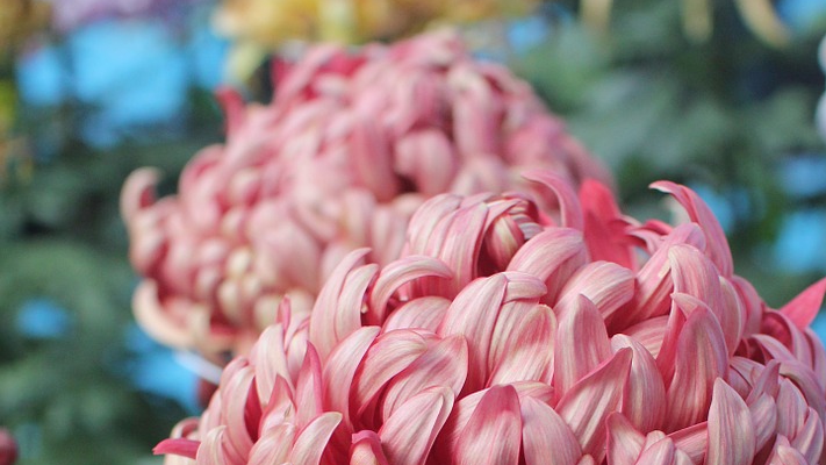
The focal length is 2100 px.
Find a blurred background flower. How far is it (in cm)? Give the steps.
Location: (329, 179)
Edges: (137, 295), (517, 80)
Size in the image = sqrt((517 - 137)**2 + (295 - 80)**2) = 437 px
Actual size ~ 12.6 cm
Distance = focal length * actual size / size in the image = 2100 * 12.6 / 437 = 60.5 cm
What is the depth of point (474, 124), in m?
0.598
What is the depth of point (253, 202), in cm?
61.1
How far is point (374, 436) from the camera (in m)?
0.446
